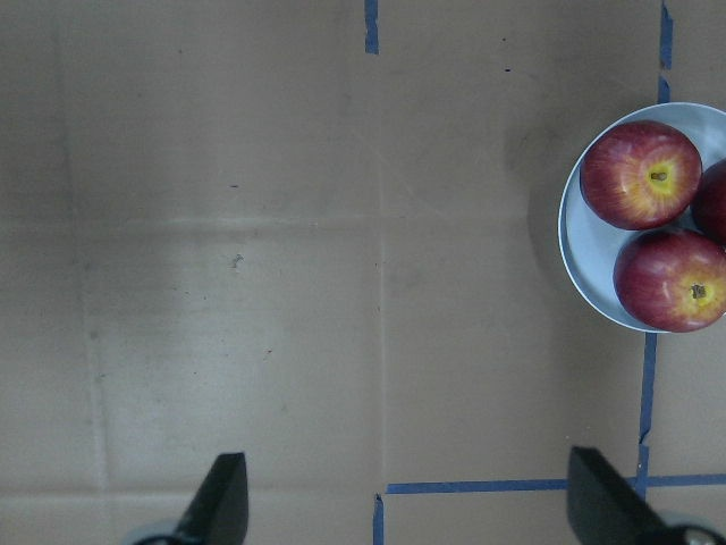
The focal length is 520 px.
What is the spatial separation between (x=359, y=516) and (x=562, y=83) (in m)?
0.410

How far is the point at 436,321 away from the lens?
448 millimetres

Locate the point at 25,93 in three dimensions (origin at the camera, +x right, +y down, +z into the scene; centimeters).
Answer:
(-27.6, -14.0, 41.8)

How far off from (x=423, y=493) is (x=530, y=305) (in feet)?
0.632

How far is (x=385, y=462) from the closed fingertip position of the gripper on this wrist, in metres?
0.326

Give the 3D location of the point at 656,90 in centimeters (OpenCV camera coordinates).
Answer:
(23.2, -14.5, 42.3)

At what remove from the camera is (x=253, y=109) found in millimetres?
422

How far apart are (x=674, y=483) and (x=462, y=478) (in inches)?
7.61

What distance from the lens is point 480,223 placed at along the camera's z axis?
437mm

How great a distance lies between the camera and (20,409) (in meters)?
0.454

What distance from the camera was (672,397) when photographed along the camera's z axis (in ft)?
1.511

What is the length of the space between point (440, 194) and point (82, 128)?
29.6cm

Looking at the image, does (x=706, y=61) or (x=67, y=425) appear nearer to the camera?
(x=706, y=61)

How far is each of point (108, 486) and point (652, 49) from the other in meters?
0.592

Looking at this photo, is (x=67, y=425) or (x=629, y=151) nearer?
(x=629, y=151)

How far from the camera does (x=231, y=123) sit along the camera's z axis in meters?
0.423

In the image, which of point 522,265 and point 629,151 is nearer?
point 629,151

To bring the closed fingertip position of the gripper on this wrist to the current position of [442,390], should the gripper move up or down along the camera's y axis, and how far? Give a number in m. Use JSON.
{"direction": "down", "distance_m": 0.045}

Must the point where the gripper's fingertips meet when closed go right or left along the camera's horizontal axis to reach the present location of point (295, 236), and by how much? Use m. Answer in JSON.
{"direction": "left", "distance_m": 0.073}

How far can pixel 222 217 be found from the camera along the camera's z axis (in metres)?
0.434

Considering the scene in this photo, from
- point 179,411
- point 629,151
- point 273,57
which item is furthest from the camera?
point 179,411

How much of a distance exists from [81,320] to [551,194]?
410 mm

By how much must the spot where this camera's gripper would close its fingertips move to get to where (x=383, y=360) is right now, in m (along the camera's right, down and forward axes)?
(0.001, 0.019, 0.293)

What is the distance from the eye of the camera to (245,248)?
0.438m

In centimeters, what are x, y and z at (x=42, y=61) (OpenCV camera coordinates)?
(-26.0, -16.5, 41.4)

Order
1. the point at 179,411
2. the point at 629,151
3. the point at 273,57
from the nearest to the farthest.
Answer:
the point at 629,151 → the point at 273,57 → the point at 179,411

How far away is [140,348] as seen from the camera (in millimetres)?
448
